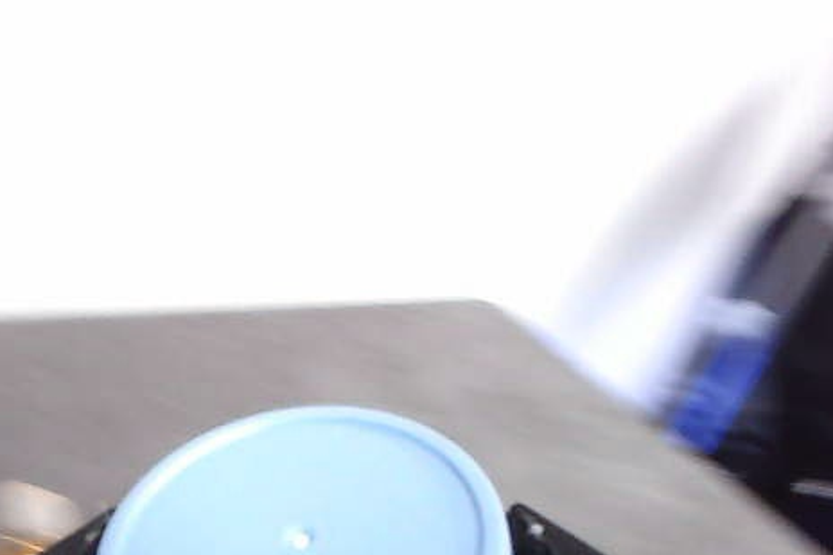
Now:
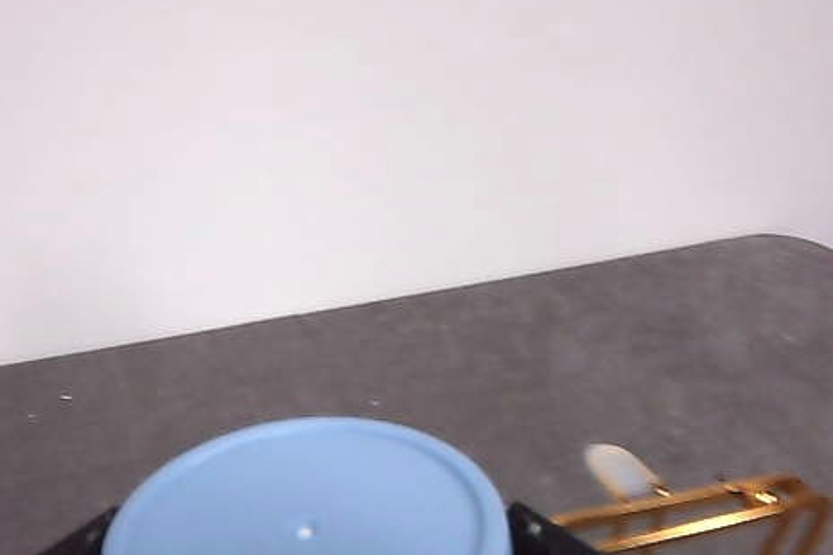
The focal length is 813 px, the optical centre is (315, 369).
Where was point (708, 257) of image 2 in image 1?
[436, 313]
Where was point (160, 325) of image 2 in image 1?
out of view
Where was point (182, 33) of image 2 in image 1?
[32, 65]
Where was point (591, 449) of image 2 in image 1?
hidden
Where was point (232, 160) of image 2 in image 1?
[59, 178]
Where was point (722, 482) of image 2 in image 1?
hidden
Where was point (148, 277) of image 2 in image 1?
out of view
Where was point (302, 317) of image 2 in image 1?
[101, 319]
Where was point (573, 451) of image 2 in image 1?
hidden
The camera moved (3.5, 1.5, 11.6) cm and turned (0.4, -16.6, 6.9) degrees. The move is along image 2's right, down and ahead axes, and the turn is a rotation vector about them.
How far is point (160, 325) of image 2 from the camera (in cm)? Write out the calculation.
Same point in image 1: out of view, so can't triangulate
Depth by eye ~ 65.2 cm
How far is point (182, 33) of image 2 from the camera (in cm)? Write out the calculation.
Same point in image 1: (32, 65)
Lens distortion: small
With the camera's turn undone = (32, 65) rotated by (-0.4, 16.6, -6.9) degrees = (247, 110)
Disparity in y = 110 - 33 = 77 px
Pixels from centre = 110 - 369 = -259 px
Depth = (focal length * move down - pixels from centre * move ahead) / disparity = (813 * 1.5 - (-259) * 11.6) / 77 = (1219.5 - (-3004.4)) / 77 = 4223.9 / 77 = 54.9 cm
